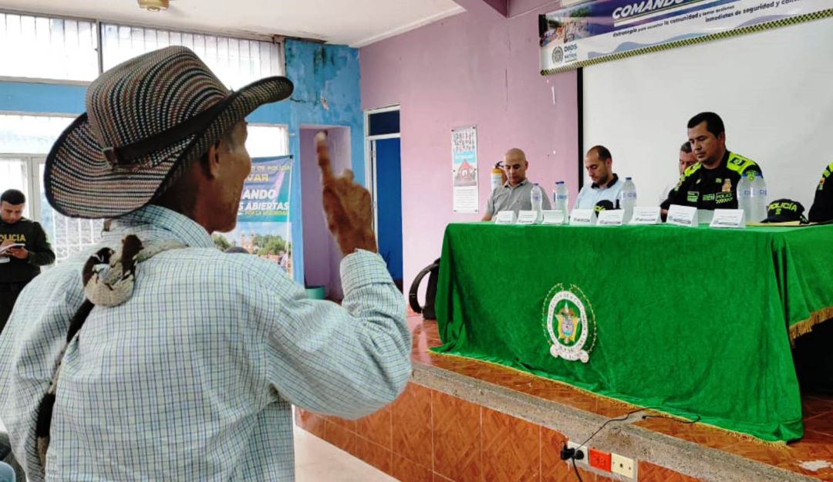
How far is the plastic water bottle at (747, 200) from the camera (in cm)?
289.5
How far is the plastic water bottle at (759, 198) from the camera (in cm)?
285.9
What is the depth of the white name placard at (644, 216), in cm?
273.8
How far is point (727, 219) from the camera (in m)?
2.408
